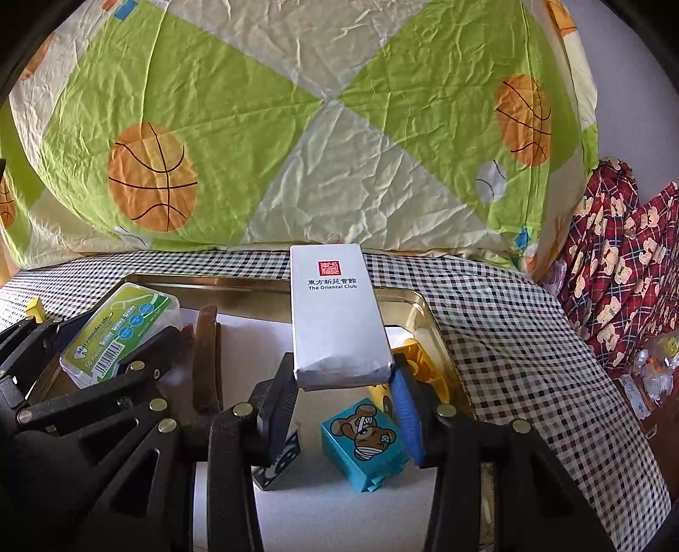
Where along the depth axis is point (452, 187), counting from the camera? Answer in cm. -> 32.0 centimeters
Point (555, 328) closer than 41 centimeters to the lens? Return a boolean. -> true
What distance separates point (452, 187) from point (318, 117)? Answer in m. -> 0.202 meters
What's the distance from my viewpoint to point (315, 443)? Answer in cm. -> 13.9 centimeters
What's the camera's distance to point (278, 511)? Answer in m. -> 0.100 meters
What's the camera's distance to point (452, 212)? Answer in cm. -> 34.0 centimeters
